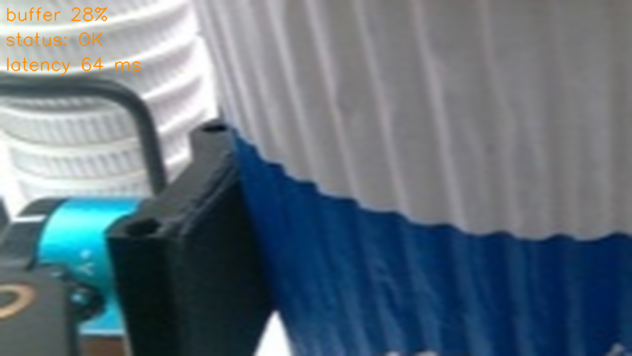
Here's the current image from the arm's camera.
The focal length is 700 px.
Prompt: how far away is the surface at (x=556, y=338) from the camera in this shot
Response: 6.3 centimetres

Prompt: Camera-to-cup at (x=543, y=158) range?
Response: 5.3 centimetres

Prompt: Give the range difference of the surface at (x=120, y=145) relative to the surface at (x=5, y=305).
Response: 19.0 centimetres

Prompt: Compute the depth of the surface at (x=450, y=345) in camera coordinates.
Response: 6.8 centimetres

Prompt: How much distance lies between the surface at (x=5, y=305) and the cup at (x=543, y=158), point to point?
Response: 5.1 centimetres

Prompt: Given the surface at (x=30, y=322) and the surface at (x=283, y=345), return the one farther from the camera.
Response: The surface at (x=283, y=345)

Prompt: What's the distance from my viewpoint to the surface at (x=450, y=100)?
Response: 5.3 centimetres

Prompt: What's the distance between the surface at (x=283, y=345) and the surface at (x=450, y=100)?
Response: 27.2 centimetres

